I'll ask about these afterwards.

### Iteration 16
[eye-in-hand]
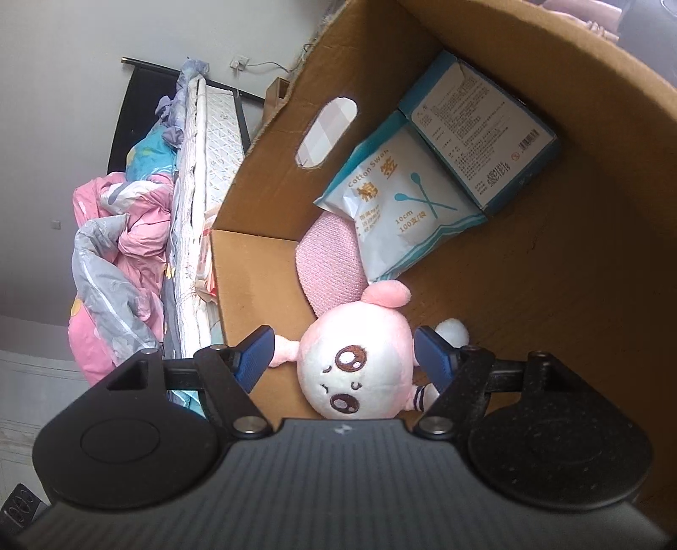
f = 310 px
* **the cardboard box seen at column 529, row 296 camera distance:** 16.8cm
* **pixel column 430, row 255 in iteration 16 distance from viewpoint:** 22.9cm
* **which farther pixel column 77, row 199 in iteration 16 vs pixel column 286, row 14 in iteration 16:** pixel column 286, row 14 in iteration 16

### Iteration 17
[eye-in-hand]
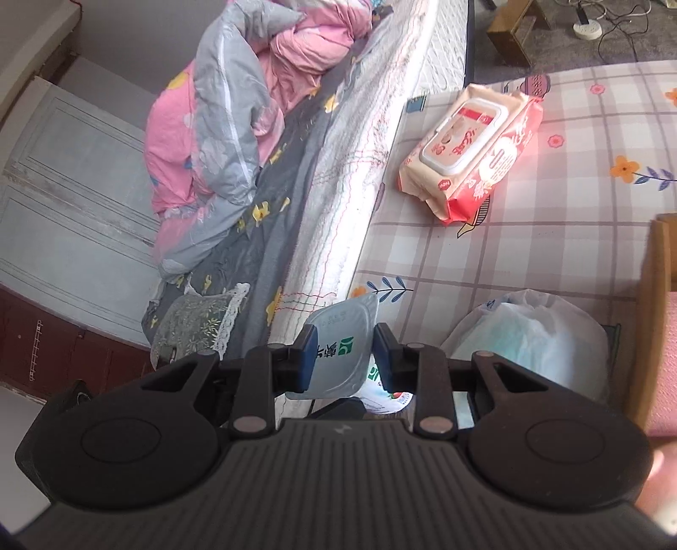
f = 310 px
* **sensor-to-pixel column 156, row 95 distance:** 268.2cm
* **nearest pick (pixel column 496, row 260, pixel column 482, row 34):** pixel column 496, row 260
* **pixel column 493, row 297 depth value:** 29.1cm
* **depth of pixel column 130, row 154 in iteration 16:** 124.5cm
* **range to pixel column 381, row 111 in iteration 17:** 49.9cm
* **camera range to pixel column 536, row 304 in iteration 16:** 16.4cm
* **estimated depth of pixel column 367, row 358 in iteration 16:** 18.9cm
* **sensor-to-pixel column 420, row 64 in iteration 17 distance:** 55.4cm
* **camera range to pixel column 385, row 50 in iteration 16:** 20.5cm
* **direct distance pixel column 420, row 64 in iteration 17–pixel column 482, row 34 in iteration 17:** 86.9cm
